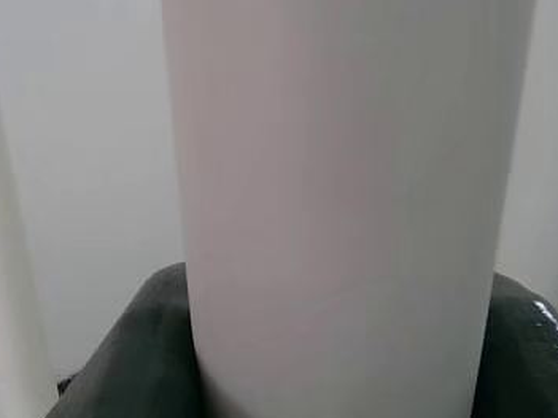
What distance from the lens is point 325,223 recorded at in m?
0.058

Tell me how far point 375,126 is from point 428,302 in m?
0.017

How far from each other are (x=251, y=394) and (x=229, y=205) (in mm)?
19

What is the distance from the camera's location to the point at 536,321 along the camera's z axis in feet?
0.233

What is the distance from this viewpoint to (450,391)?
65 millimetres

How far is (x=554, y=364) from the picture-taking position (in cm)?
6.5

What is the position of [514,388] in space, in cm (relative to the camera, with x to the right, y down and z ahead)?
(2.4, 1.8, 6.6)

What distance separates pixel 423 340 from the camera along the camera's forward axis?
61 mm

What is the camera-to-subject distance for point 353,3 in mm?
54

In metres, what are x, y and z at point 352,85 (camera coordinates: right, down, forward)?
(0.006, -0.010, 0.055)

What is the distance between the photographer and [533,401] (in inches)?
2.47

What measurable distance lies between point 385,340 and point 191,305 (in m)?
0.022

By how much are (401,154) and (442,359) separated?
0.83 inches

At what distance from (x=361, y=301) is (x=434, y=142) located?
15 millimetres

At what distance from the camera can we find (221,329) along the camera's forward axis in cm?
6.5

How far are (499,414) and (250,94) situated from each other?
4.2 cm

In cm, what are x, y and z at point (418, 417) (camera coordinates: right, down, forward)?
(1.4, 2.1, 6.4)

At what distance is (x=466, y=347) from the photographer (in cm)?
6.5
